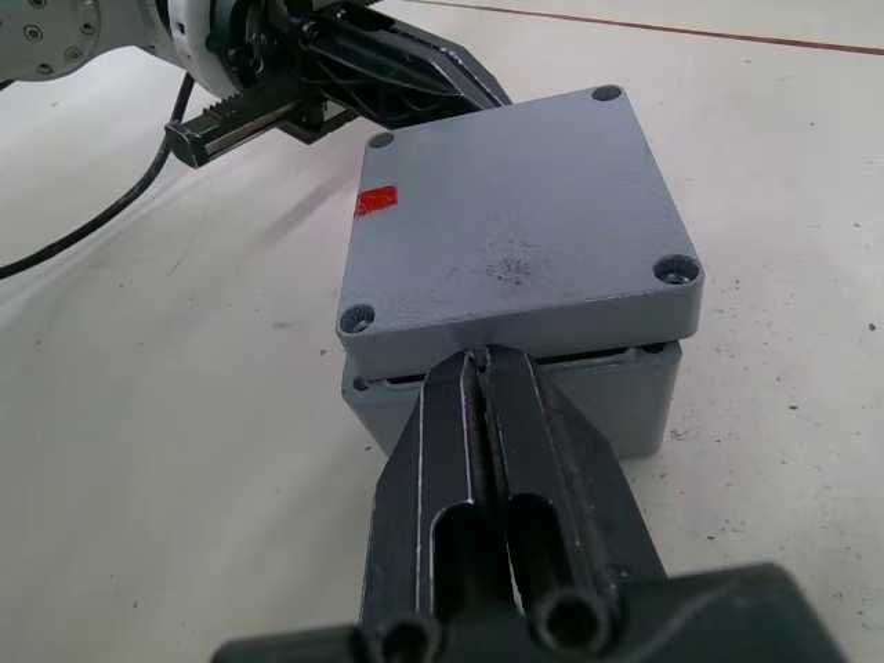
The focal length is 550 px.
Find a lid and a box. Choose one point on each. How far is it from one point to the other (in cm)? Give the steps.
Lid: pixel (511, 227), depth ≈ 11.1 cm
Box: pixel (629, 394), depth ≈ 10.9 cm
Difference in the image plane ≈ 4.1 cm
Depth difference = 11.1 − 10.9 = 0.2 cm
Distance = √(difference in the image plane² + depth difference²) = √(4.1² + 0.2²) = 4.1 cm
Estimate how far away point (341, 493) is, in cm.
14.6
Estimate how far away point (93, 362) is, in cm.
18.9
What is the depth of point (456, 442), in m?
0.075
